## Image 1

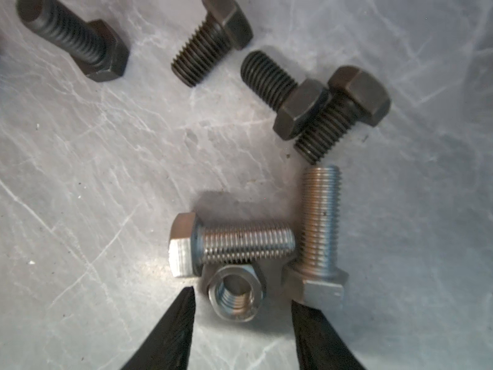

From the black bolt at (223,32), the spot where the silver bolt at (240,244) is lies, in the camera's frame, 0.01 metres right, 0.08 metres down and 0.01 metres forward.
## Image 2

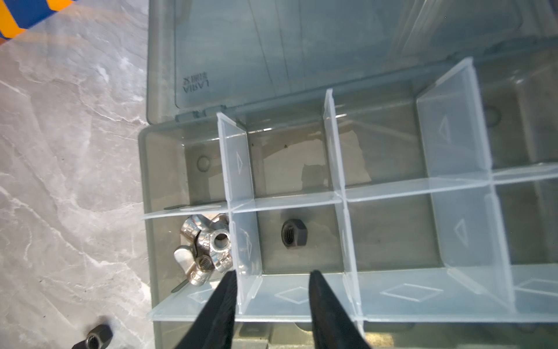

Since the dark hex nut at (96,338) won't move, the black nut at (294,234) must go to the left in the image to meet it.
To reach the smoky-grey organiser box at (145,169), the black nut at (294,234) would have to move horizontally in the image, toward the left.
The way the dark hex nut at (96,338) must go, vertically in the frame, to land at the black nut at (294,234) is up.
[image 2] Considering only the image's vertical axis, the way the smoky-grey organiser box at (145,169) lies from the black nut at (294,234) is up.
